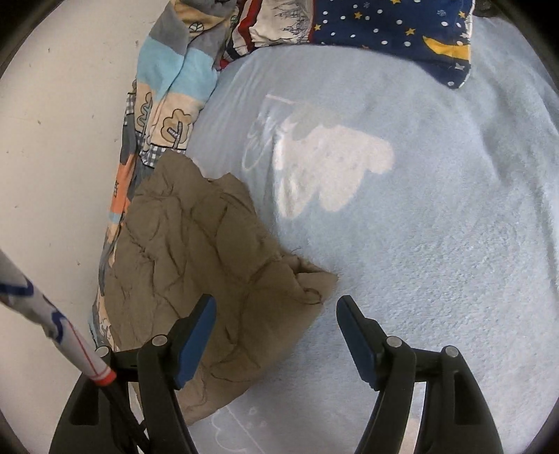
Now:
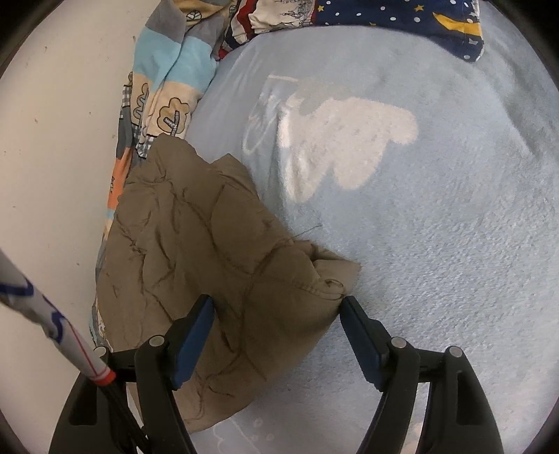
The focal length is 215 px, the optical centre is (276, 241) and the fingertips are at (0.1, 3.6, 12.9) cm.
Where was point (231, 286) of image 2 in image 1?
[232, 292]
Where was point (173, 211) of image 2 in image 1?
[181, 225]
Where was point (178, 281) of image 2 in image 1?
[187, 286]
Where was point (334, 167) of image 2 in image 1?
[320, 191]
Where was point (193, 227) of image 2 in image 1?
[200, 242]
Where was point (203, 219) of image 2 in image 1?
[209, 237]
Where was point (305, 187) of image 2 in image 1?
[294, 206]
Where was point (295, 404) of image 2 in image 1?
[284, 392]
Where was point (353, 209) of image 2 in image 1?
[334, 228]
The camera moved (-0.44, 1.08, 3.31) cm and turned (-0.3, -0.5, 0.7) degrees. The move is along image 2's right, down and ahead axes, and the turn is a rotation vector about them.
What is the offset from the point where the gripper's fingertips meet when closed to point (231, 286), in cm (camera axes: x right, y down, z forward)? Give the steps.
Match in image 1: (232, 292)
Lens distortion: small
With the camera's turn undone = (232, 292) rotated by (0.3, 0.5, -0.7) degrees = (235, 291)
Shift in y = 291 - 286 = 5 px, too small to triangulate
Depth by eye ~ 13.0 cm
Right of the camera = (x - centre x) * depth / focal length = (231 - 276) * 13.0 / 215 = -2.7 cm
Down from the camera = (y - centre y) * depth / focal length = (286 - 241) * 13.0 / 215 = 2.7 cm
Offset = (right, down, depth) - fingertips = (-2.7, 2.7, 13.0) - (0.1, 3.6, 12.9) = (-2.8, -0.9, 0.1) cm
Would the fingertips close on that exact spot? maybe
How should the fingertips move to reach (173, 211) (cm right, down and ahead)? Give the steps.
Match in image 1: (181, 225)
Lens distortion: too large to triangulate
Depth by eye ~ 18.0 cm
Right of the camera ~ -9.5 cm
Down from the camera ~ -2.8 cm
Offset = (right, down, depth) - fingertips = (-9.5, -2.8, 18.0) - (0.1, 3.6, 12.9) = (-9.6, -6.4, 5.1) cm
Would the fingertips close on that exact spot? no
